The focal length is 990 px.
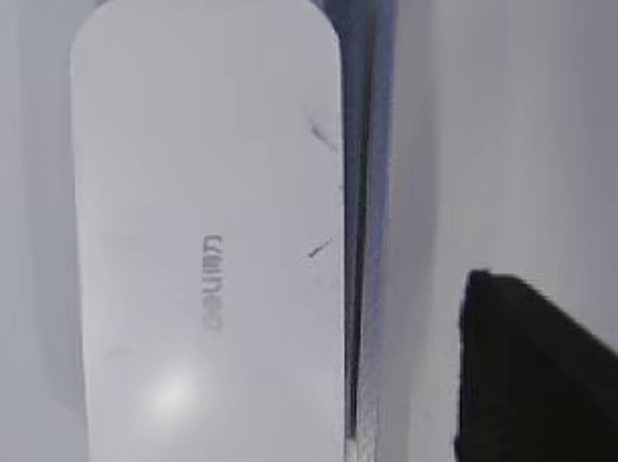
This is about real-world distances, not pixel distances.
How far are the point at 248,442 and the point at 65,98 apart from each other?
9.5cm

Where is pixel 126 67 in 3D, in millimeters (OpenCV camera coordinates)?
(-40, -36, 214)

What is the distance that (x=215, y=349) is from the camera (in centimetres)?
23.2

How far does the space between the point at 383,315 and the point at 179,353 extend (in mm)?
66

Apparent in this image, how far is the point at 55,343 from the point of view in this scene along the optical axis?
0.26 metres

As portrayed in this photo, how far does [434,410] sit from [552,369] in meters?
0.19

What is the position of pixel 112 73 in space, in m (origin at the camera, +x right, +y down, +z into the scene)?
(-0.043, -0.035, 0.215)

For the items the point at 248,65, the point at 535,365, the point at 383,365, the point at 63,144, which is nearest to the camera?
the point at 535,365

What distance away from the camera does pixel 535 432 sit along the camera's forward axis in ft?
0.33

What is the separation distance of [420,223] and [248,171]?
0.217 feet

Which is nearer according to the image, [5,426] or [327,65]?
[327,65]

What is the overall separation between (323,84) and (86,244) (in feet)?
0.21

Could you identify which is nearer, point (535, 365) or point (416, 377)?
point (535, 365)

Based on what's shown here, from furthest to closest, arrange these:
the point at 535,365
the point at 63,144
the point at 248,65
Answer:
the point at 63,144
the point at 248,65
the point at 535,365

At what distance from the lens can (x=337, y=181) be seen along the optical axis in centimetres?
22.3

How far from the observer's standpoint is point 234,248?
225 mm

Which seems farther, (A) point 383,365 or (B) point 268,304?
(A) point 383,365

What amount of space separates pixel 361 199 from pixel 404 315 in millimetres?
38

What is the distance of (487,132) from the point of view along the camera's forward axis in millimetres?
265

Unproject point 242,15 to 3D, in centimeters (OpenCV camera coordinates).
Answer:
(-1.4, -4.7, 21.5)

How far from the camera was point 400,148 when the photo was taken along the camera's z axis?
263mm

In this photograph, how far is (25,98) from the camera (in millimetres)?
242

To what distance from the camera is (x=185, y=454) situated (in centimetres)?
24.1
